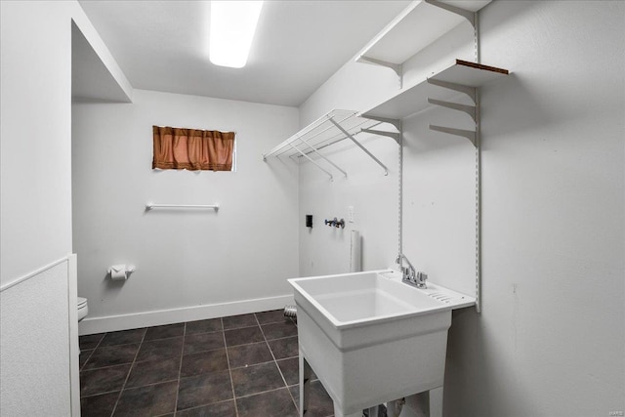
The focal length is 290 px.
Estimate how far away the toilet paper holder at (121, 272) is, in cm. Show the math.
Opposite edges: (107, 271), (134, 271)
True span ~ 26.8 cm
Span in the image = 134 - 107 = 27 px
Depth = focal length * true span / span in the image = 290 * 26.8 / 27 = 287.9 cm
